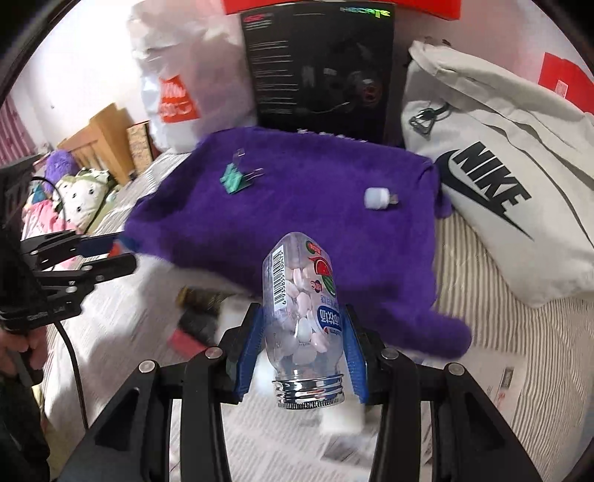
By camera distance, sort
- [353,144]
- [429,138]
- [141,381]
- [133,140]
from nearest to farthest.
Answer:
[141,381], [429,138], [353,144], [133,140]

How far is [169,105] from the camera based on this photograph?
0.839 feet

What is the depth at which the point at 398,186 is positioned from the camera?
0.250 m

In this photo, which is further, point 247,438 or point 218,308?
point 218,308

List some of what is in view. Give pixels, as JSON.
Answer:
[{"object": "clear candy bottle", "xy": [301, 308]}]

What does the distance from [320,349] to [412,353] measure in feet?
0.378

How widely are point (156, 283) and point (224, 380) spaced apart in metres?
0.203

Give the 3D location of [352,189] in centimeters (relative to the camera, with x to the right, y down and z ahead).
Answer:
(6.0, -7.5, 26.0)

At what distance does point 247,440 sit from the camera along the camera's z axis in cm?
13.0

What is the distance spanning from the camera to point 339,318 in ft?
0.326

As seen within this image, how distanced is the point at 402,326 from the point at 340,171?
0.208m

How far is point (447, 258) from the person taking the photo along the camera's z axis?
8.09 inches

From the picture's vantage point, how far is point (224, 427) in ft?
0.447

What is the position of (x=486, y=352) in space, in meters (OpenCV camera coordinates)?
(0.167, 0.090, 0.141)

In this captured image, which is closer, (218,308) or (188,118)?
(218,308)

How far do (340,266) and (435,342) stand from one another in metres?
0.107

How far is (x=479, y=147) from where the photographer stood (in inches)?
6.42

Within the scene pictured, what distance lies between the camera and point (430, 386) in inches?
2.36
